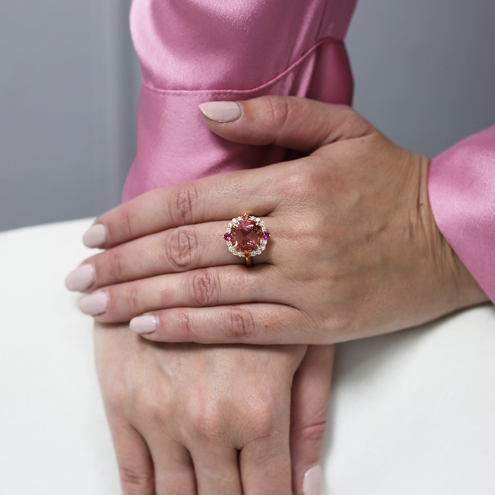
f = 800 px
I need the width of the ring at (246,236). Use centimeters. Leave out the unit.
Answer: 2.1
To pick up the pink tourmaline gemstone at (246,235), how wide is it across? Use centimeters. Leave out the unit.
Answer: 1.2
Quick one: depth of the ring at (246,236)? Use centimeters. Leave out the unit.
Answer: 32.5
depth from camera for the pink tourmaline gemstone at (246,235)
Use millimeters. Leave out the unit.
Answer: 325
